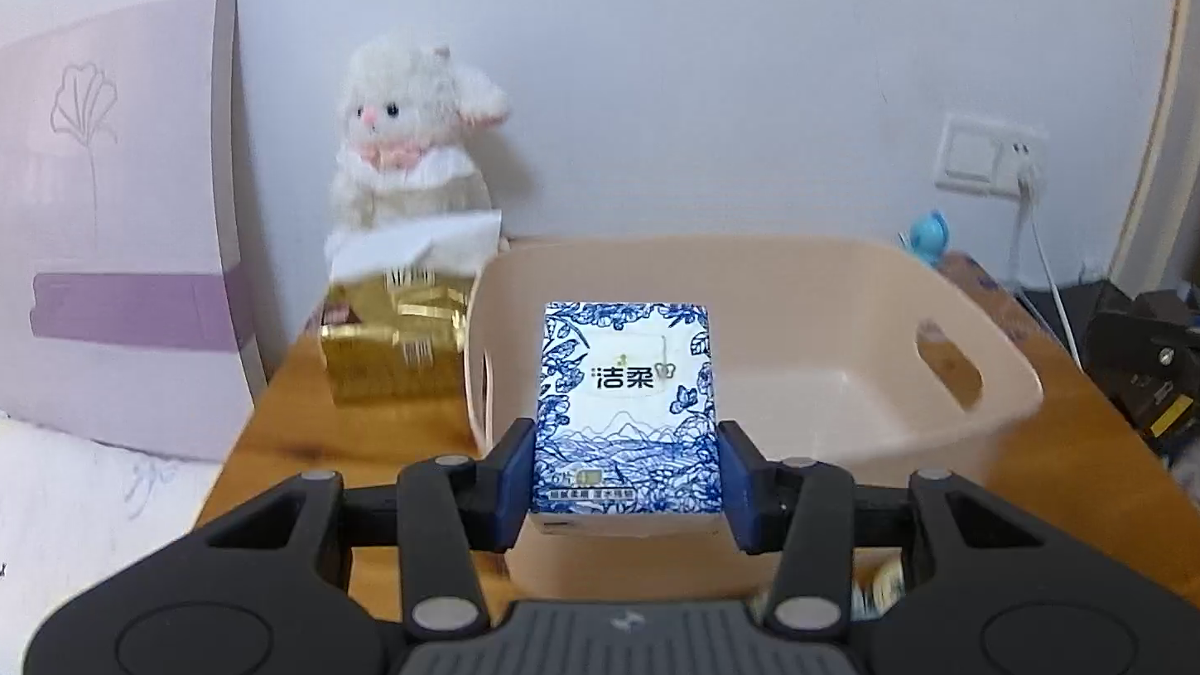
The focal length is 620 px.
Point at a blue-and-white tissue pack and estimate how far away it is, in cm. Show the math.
Location: (624, 412)
Edges: (536, 418), (715, 419)
Apparent size = sqrt((715 - 536)**2 + (419 - 418)**2) = 179 px
True size ~ 4.4 cm
Distance from the camera = focal length * true size / apparent size = 620 * 4.4 / 179 = 15.2 cm
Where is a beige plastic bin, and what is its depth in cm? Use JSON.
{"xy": [822, 372], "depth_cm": 47.2}
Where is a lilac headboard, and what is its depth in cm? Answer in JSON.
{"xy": [109, 323], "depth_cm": 54.8}
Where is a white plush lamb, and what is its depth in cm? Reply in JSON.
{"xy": [408, 106], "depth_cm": 49.1}
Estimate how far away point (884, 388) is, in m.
0.44
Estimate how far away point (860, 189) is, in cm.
68.0
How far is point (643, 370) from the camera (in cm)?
15.9
